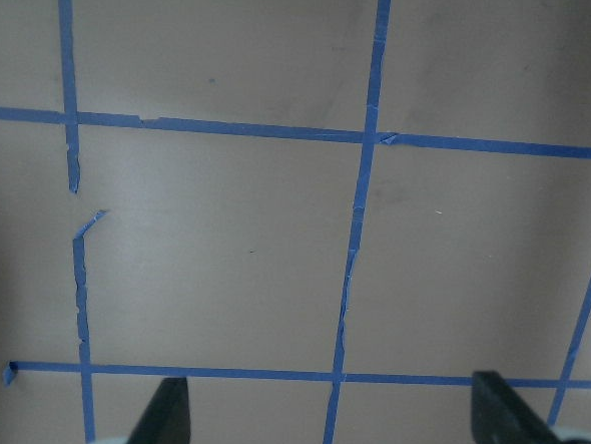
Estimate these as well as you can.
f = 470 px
Question: I want to know how far point (x=134, y=235) is from the camera. Give it in cm.
Answer: 40.4 cm

Question: What's the range from the camera to point (x=270, y=423)? Give it in cm.
Answer: 48.0 cm

Question: Depth of point (x=225, y=180) from the viewer? Give it in cm.
Answer: 39.3 cm

